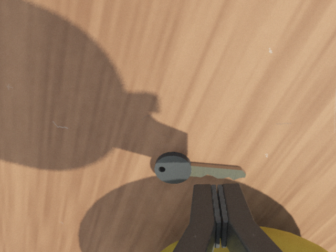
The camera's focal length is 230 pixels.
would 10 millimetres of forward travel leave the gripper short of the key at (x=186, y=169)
Yes

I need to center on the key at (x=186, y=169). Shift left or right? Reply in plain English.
I'm going with left.

